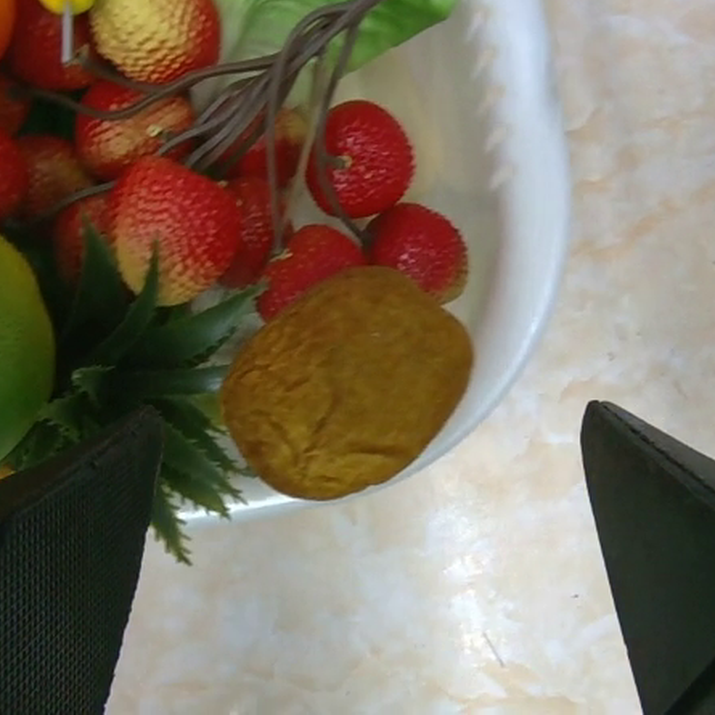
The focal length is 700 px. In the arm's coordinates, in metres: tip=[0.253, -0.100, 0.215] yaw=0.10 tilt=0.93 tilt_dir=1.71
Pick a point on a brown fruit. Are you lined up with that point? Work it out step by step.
Brown fruit: pixel (346, 381)
Where the gripper would land if lowered vertically: (380, 414)
Error right in the picture: about -0.008 m
Error up in the picture: about 0.008 m
Picture right, in the arm's axes = (cos(yaw), sin(yaw)) = (cos(0.10), sin(0.10)) = (0.995, 0.100)
Picture up, in the arm's axes = (-sin(yaw), cos(yaw)) = (-0.100, 0.995)
Move = error right * picture right + error up * picture up = -0.008 * (0.995, 0.100) + 0.008 * (-0.100, 0.995) = (-0.009, 0.007) m
Target = tip + move = (0.253, -0.100) + (-0.009, 0.007) = (0.244, -0.093) m
Length of the move = sqrt((-0.009)^2 + 0.007^2) = 0.011 m
Lined up (within 0.02 m)? 0.011 < 0.02, so yes
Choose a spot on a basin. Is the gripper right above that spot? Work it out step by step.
Basin: pixel (527, 217)
Where the gripper would land if lowered vertically: (380, 414)
Error right in the picture: about 0.041 m
Error up in the picture: about 0.054 m
Picture right, in the arm's axes = (cos(yaw), sin(yaw)) = (cos(0.10), sin(0.10)) = (0.995, 0.100)
Picture up, in the arm's axes = (-sin(yaw), cos(yaw)) = (-0.100, 0.995)
Move = error right * picture right + error up * picture up = 0.041 * (0.995, 0.100) + 0.054 * (-0.100, 0.995) = (0.035, 0.058) m
Target = tip + move = (0.253, -0.100) + (0.035, 0.058) = (0.288, -0.042) m
Length of the move = sqrt(0.035^2 + 0.058^2) = 0.068 m
Lined up (within 0.02 m)? 0.068 >= 0.02, so no
